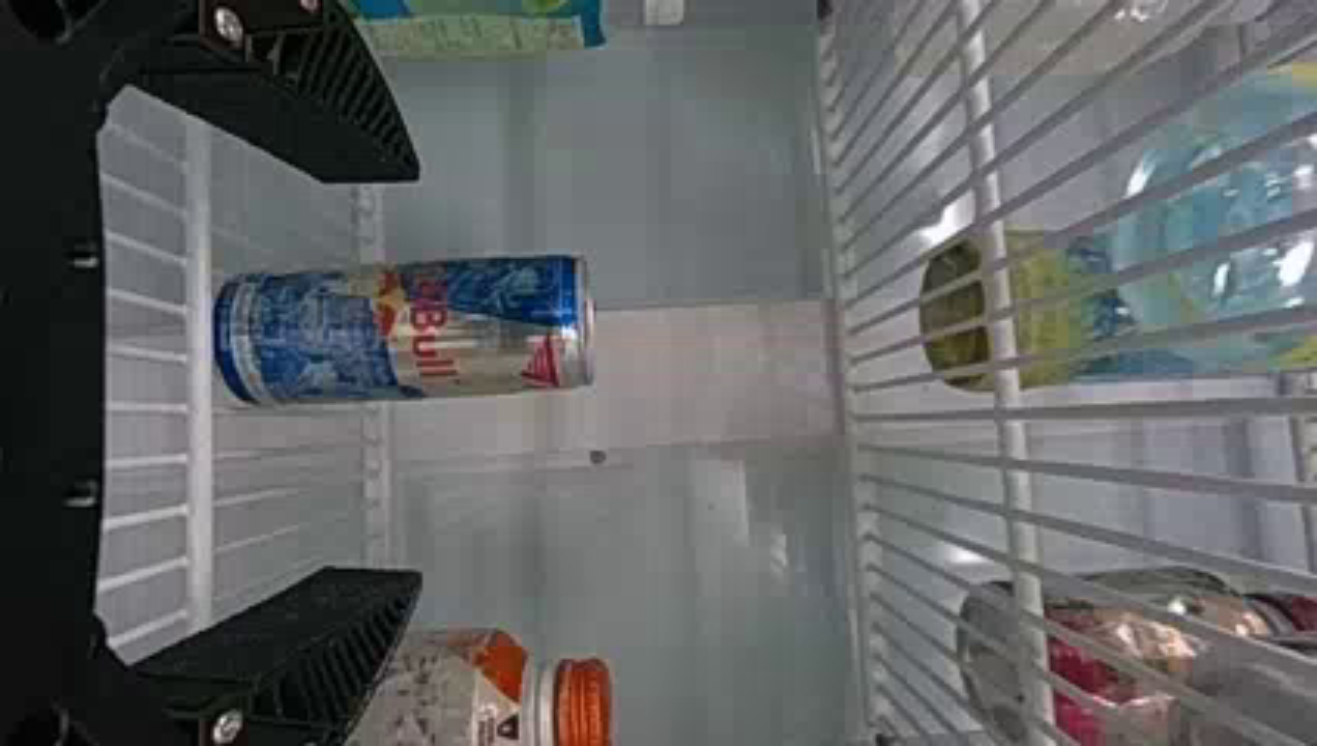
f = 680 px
Input: check: width of the can at pixel (x=467, y=327) < 70 mm? (yes/no)
Output: yes
Input: what is distance of the can at pixel (x=467, y=327) to the camera
In millimeters, please. Digits only.
Output: 238
Input: Quick question, how long is the can at pixel (x=467, y=327)? In millimeters, please. Digits only.
Output: 133
